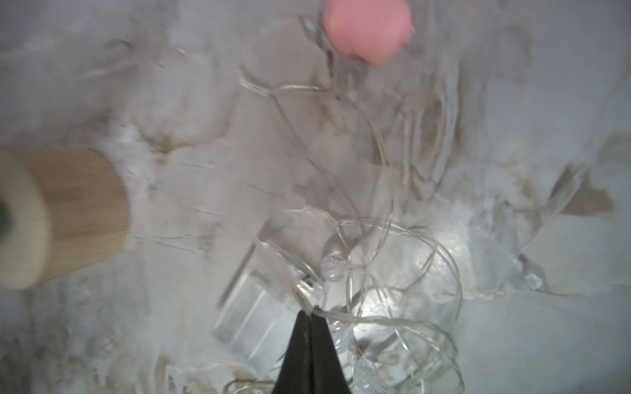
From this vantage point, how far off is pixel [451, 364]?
around 139 mm
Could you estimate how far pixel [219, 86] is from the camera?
around 154 mm
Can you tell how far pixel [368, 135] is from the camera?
around 135 mm
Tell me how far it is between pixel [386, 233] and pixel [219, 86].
around 146 mm
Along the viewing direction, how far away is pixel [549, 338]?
around 124 mm
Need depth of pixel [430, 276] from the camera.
around 135 mm
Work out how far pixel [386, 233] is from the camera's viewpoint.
around 139 mm
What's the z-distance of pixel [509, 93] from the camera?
around 116 mm
